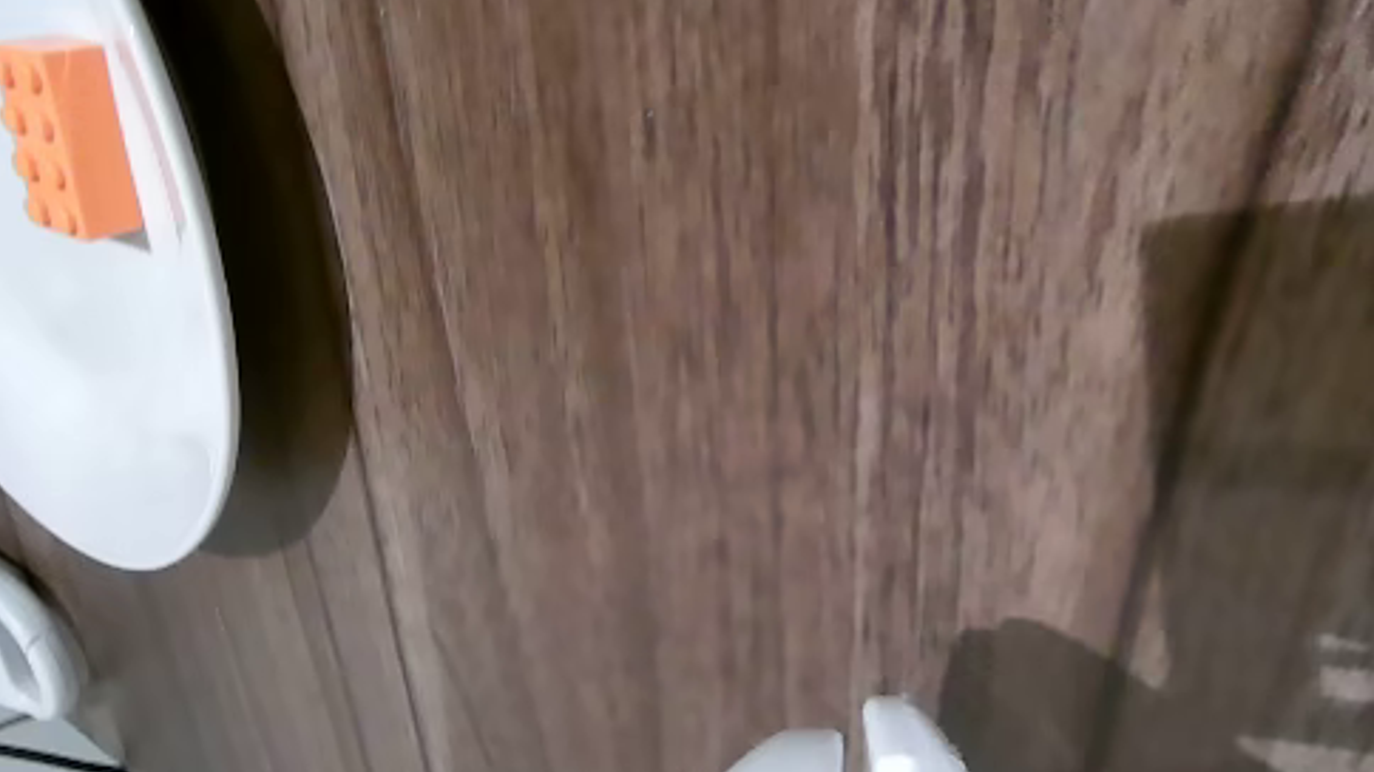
**For reaching the plate at (78, 361), does the studded orange lego block at (58, 112) go up or down in the picture?**
Down

**Is the gripper opening of 30 millimeters wide enough to fit around the studded orange lego block at (58, 112)? Yes or no?**
Yes

**Tell me: right or left, which way does the studded orange lego block at (58, 112) have to move to be centred across the width of the photo?**
Right

**Right or left? Which way must the plate at (78, 361) be moved for it to appear horizontally centred in the photo?**
Right

